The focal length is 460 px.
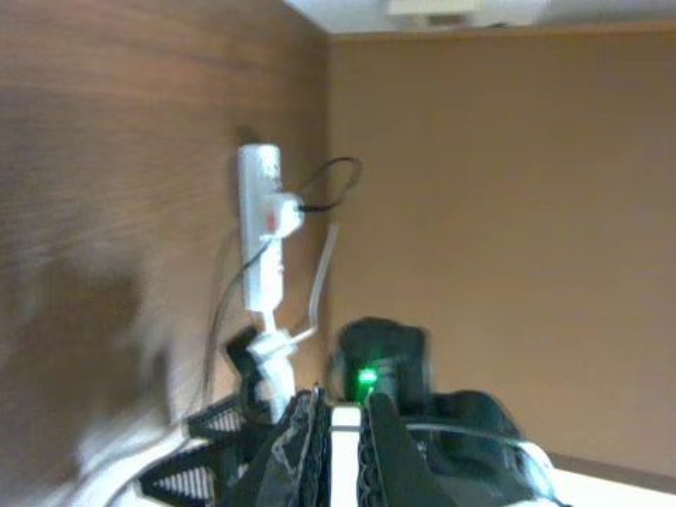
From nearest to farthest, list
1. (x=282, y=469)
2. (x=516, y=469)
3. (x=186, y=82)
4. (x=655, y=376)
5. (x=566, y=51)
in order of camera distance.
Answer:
(x=282, y=469), (x=516, y=469), (x=186, y=82), (x=566, y=51), (x=655, y=376)

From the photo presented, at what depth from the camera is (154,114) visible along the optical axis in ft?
1.238

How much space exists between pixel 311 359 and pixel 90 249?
2.036 feet

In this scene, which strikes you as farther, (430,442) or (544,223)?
(544,223)

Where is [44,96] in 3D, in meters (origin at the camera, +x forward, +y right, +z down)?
(0.276, -0.175, -0.094)

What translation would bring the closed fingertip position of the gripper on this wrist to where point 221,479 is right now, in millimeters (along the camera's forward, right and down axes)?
(223, -82, 123)

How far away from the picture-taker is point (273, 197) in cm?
53.2

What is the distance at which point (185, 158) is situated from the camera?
0.424m

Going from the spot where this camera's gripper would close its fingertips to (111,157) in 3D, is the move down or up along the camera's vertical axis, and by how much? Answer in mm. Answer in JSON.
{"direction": "up", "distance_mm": 104}

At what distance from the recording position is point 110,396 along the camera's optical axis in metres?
0.347

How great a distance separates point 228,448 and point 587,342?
2.539ft

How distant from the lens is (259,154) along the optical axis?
53.4 centimetres

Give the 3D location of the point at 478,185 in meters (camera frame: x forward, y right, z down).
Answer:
(0.852, 0.263, -0.128)

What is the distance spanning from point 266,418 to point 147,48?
1.006 feet

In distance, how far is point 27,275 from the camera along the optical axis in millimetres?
272

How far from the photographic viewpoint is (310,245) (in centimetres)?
83.1

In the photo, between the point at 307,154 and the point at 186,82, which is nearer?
the point at 186,82

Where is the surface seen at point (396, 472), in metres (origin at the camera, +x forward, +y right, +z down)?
(0.063, 0.008, 0.030)

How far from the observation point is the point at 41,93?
0.273 meters

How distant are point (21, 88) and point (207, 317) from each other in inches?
10.88

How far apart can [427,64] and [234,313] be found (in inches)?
22.84

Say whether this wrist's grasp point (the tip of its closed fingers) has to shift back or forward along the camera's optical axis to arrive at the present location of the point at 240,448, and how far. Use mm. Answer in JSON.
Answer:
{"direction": "forward", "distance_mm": 230}

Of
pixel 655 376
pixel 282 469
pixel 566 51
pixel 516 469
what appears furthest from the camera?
pixel 655 376

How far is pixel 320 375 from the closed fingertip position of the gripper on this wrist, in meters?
0.890

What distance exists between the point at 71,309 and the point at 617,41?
0.862 meters

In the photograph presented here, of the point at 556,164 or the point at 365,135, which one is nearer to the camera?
the point at 556,164

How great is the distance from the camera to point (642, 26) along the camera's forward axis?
0.723 meters
